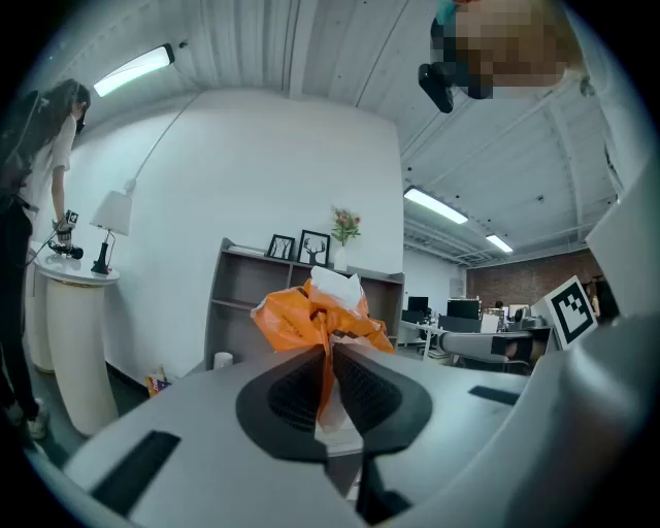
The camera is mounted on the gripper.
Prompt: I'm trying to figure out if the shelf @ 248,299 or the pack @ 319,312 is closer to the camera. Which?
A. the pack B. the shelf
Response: A

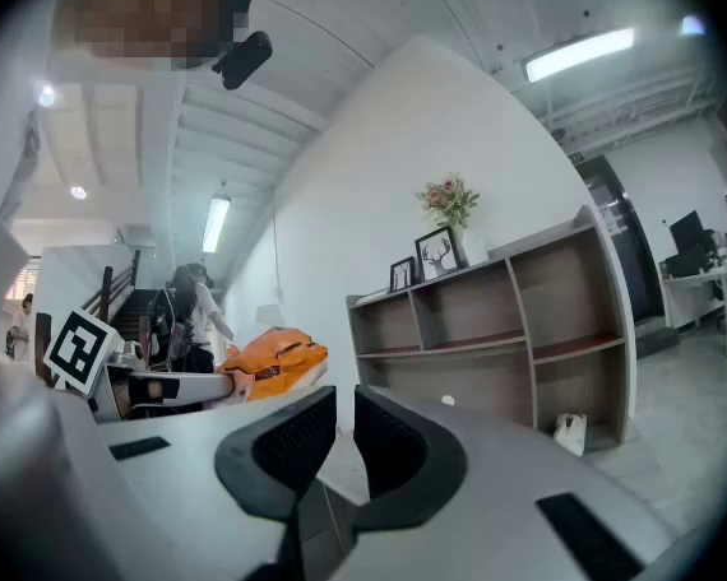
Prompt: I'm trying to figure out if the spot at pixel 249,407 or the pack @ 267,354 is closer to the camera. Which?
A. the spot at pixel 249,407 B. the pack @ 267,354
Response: A

